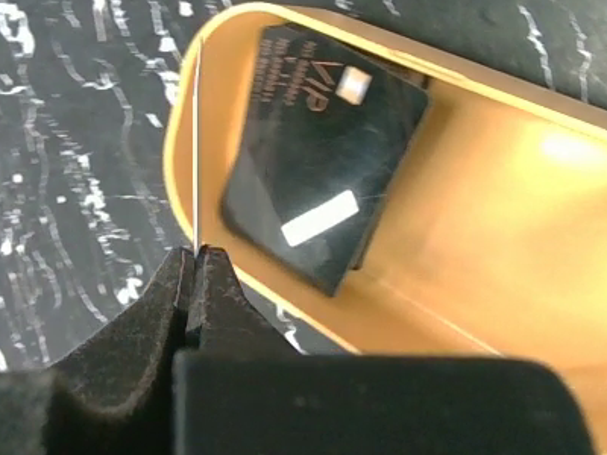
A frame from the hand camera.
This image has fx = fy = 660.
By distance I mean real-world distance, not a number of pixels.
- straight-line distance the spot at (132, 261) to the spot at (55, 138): 9.2 cm
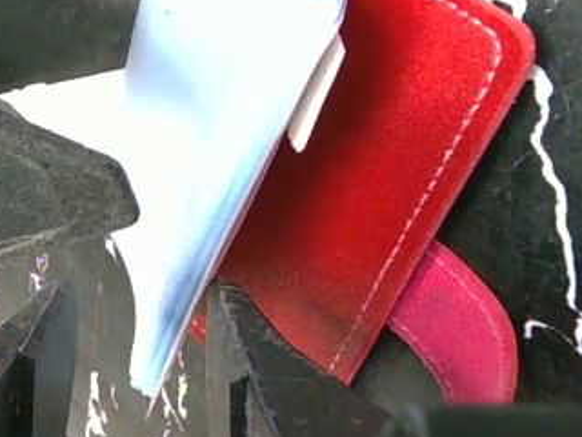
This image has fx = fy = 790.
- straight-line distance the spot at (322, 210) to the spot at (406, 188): 2.2 cm
